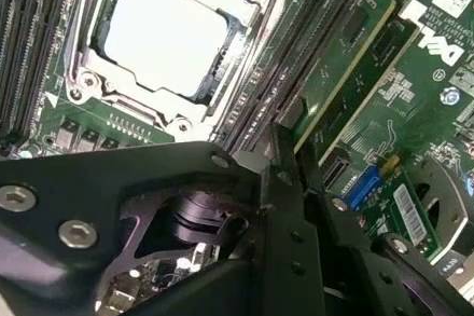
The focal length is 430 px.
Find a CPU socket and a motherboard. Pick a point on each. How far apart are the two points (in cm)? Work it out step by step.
CPU socket: at (176, 19), depth ≈ 17.1 cm
Motherboard: at (424, 50), depth ≈ 17.8 cm
Offset across the image ≈ 10.4 cm
Depth offset = 17.8 - 17.1 = 0.7 cm
Distance = sqrt(offset across the image^2 + depth offset^2) = sqrt(10.4^2 + 0.7^2) = 10.4 cm
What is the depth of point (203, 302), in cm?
7.4
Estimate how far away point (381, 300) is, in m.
0.085
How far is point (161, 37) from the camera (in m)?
0.175
